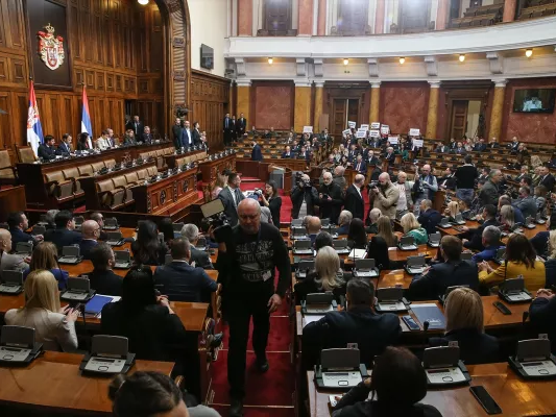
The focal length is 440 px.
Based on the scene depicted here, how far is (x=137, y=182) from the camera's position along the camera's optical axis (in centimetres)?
858

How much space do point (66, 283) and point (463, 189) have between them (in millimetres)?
8455

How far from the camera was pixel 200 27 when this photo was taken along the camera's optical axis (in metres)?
15.1

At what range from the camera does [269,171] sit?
13.0 m

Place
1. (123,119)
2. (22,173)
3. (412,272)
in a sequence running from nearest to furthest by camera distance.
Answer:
1. (412,272)
2. (22,173)
3. (123,119)

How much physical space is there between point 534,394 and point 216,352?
240cm

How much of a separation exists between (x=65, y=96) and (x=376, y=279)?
400 inches

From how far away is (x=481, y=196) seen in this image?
308 inches

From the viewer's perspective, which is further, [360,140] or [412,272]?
[360,140]

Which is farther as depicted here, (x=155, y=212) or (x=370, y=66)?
(x=370, y=66)

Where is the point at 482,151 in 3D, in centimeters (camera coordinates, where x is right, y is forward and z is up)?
(681, 1467, 190)

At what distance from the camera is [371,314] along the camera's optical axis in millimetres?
2665

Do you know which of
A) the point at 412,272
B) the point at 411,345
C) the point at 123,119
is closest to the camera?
the point at 411,345

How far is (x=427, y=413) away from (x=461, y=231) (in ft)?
16.3

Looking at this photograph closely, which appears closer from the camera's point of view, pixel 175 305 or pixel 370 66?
pixel 175 305

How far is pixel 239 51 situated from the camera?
18077 mm

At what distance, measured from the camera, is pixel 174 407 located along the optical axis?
1320mm

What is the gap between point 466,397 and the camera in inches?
87.0

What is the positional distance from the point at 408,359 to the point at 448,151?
14714 millimetres

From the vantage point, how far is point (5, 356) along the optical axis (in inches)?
93.3

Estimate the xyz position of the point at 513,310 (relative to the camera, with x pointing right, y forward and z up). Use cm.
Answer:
(178, 333, -77)

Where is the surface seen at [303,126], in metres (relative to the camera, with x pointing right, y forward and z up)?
(1.09, 19.18, 3.59)

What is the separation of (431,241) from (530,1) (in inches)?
528
